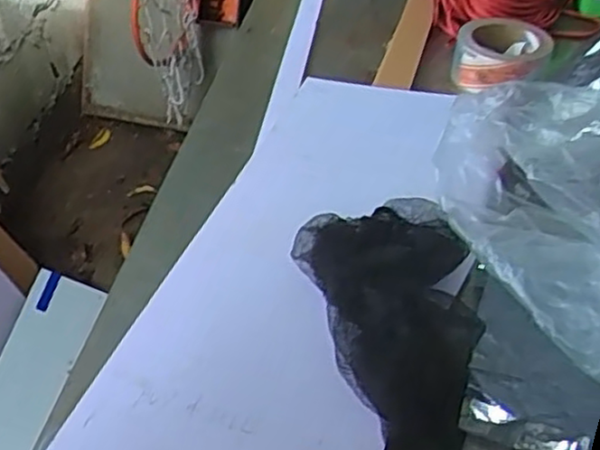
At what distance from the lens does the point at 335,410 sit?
467mm

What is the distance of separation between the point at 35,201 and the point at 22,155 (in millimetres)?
117

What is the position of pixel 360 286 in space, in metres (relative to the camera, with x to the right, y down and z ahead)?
(0.043, 0.044, 0.506)

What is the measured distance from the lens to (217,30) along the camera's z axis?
1.99 m

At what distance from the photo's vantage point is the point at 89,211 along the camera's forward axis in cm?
181.6

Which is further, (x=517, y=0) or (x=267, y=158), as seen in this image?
(x=517, y=0)

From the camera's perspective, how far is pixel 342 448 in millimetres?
452

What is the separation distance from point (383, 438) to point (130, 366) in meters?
0.18

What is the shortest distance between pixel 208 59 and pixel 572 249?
1684mm

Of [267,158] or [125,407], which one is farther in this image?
[267,158]

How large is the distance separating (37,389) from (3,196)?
18.17 inches

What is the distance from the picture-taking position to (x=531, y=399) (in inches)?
18.67

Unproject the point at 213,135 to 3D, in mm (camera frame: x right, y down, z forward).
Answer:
(-89, -93, 740)

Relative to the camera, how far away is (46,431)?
18.94 inches

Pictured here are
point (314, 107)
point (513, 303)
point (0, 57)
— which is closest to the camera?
point (513, 303)

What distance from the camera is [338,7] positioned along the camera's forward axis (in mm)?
1191

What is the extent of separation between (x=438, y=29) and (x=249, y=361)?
613 millimetres

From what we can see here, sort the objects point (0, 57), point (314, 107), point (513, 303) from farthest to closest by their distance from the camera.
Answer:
point (0, 57) → point (314, 107) → point (513, 303)

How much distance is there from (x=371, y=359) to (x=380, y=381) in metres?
0.02

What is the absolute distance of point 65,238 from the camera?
5.667ft

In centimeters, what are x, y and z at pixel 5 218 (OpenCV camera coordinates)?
(-68.3, -1.6, 164.8)

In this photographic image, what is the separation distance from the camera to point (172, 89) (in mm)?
1811

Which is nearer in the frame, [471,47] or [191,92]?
[471,47]
